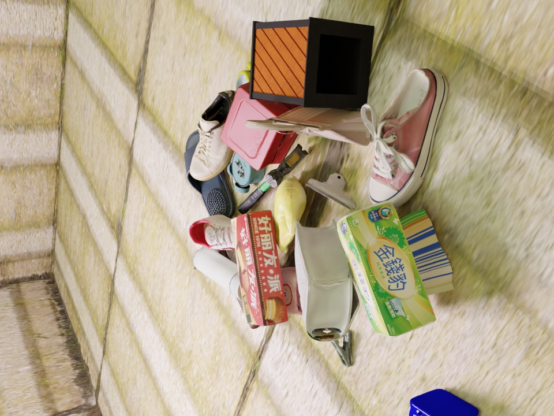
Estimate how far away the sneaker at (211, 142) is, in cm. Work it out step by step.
Opposite edges: (225, 91), (207, 180)
Physical size parallel to the image plane ≈ 21.6 cm
Apparent size = √((225 − 207)² + (180 − 91)²) = 91 px
Focal length ≈ 530 px
Depth = focal length × physical size / apparent size = 530 × 21.6 / 91 = 125.8 cm
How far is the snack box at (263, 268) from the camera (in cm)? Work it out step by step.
Opposite edges: (251, 211), (268, 325)
Physical size parallel to the image plane ≈ 24.6 cm
Apparent size = √((268 − 251)² + (325 − 211)²) = 115 px
Depth = focal length × physical size / apparent size = 530 × 24.6 / 115 = 113.4 cm
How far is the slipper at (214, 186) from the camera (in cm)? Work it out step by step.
Opposite edges: (186, 141), (232, 216)
Physical size parallel to the image plane ≈ 22.7 cm
Apparent size = √((232 − 186)² + (216 − 141)²) = 88 px
Depth = focal length × physical size / apparent size = 530 × 22.7 / 88 = 136.7 cm
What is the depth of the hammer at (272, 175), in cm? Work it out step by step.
Opposite edges: (303, 149), (239, 213)
Physical size parallel to the image plane ≈ 19.7 cm
Apparent size = √((303 − 239)² + (213 − 149)²) = 91 px
Depth = focal length × physical size / apparent size = 530 × 19.7 / 91 = 114.7 cm
